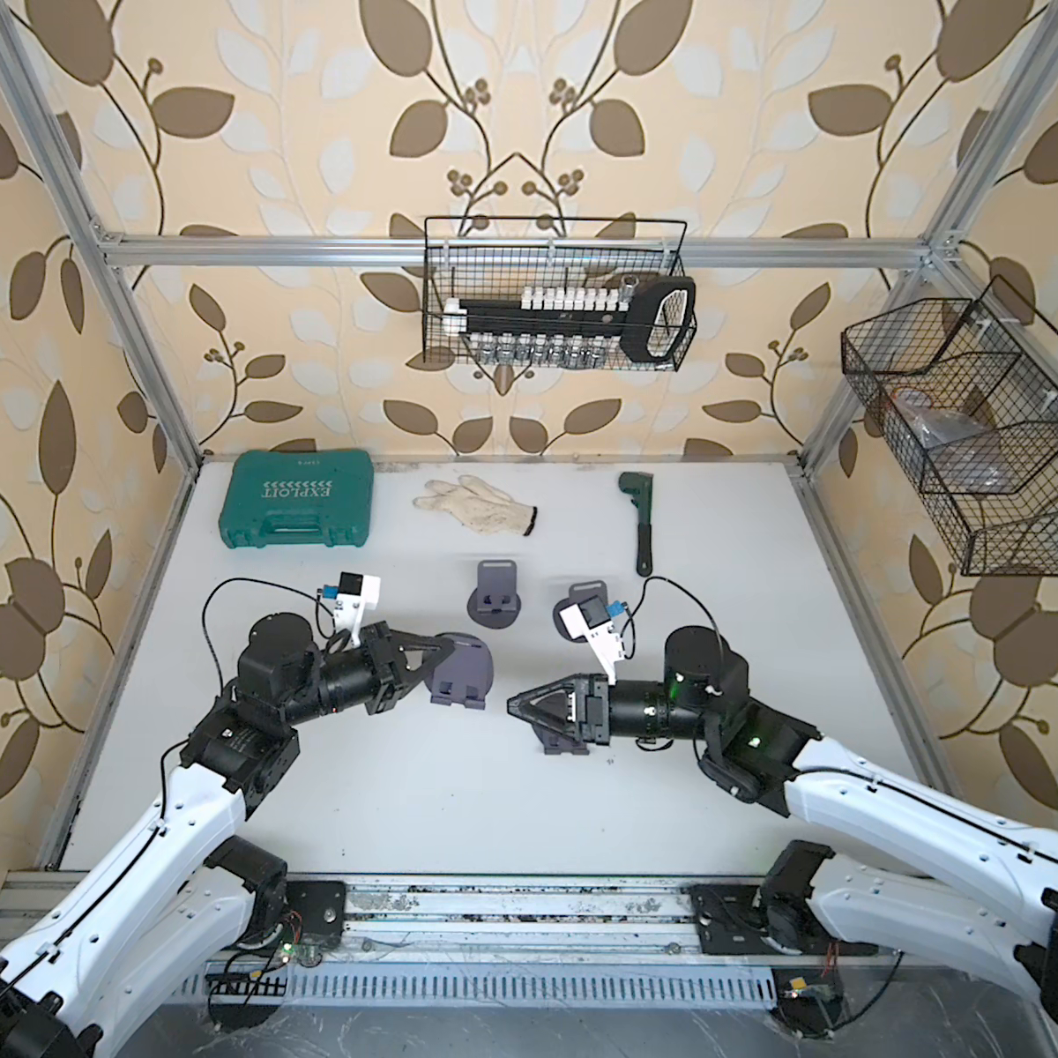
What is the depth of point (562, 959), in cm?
73.1
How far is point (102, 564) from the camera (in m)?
0.994
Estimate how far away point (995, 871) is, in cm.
44.6
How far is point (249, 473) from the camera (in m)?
1.155
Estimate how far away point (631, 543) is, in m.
1.112
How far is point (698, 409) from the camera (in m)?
1.172
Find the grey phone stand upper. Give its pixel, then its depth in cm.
(593, 592), 95.7 cm
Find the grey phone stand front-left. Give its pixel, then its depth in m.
(465, 676), 0.701 m
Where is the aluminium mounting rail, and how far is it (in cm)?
(388, 920), 76.9 cm
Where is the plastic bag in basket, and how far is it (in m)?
(958, 443), 0.705 m
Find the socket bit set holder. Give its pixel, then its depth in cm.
(645, 319), 83.8 cm
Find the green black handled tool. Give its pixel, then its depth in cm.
(641, 485), 116.7 cm
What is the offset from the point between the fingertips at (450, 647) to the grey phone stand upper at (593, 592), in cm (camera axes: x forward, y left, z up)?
23.8, -20.8, 3.5
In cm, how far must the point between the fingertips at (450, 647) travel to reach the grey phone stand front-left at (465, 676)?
3.8
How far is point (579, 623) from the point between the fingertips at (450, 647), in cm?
14.6
